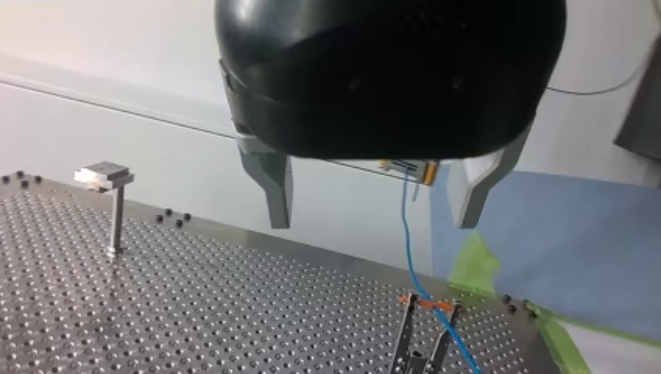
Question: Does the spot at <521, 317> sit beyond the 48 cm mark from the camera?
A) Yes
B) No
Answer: A)

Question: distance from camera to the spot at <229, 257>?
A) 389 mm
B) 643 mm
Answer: B)

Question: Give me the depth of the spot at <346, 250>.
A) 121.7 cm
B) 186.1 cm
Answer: A)

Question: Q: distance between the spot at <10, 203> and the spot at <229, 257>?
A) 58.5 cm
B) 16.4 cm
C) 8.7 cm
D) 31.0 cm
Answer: D)

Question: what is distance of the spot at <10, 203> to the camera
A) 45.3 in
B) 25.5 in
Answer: B)

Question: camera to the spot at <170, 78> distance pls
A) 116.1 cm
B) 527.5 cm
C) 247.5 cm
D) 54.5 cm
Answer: A)

